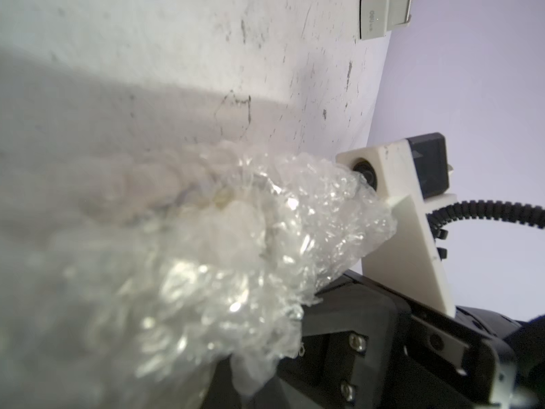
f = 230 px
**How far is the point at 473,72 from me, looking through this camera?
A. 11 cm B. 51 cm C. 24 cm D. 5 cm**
B

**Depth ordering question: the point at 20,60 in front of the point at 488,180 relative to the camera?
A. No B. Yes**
B

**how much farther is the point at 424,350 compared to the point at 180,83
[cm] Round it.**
5 cm

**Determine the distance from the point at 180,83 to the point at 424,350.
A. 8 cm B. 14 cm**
B

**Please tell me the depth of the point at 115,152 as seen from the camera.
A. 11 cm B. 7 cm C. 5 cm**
C

